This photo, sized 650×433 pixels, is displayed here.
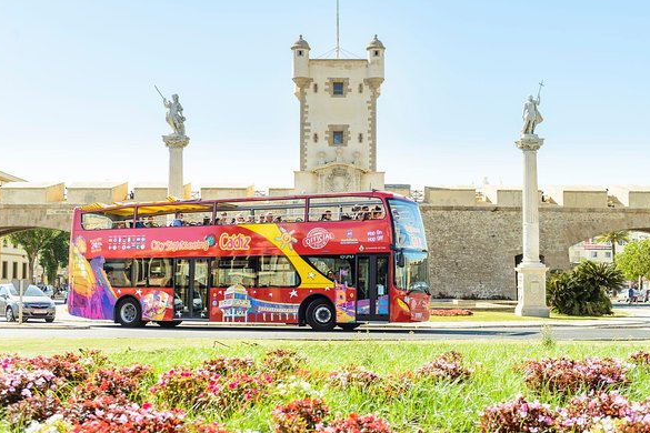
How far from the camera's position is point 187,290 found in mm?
20312

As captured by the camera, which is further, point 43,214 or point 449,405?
point 43,214

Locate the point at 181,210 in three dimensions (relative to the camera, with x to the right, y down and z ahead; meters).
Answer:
(-4.38, -0.19, 21.67)

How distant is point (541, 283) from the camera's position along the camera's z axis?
2806 cm

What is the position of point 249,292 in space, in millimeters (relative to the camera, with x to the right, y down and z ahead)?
(-2095, 2113, 19611)

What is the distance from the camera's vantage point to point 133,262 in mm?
21152

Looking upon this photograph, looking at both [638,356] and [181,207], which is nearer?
[638,356]

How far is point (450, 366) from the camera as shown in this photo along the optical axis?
23.8ft

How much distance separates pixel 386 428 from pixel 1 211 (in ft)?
140

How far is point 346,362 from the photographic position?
27.7 feet

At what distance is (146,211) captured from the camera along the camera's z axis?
2189 cm

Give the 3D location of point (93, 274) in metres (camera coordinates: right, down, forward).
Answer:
(-7.15, 1.81, 21.98)

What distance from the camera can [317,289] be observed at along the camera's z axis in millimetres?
18942

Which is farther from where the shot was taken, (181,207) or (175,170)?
(175,170)

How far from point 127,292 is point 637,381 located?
16902 millimetres

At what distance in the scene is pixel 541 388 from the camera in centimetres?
679

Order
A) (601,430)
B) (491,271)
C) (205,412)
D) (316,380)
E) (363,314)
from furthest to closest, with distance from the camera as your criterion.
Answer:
(491,271), (363,314), (316,380), (205,412), (601,430)

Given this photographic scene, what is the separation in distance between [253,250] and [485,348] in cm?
945

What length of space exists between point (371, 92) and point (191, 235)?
25.5 meters

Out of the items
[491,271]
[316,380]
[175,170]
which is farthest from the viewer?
[491,271]

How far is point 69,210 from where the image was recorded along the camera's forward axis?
139 feet

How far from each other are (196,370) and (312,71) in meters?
38.2

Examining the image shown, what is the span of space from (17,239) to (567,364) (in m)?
57.3
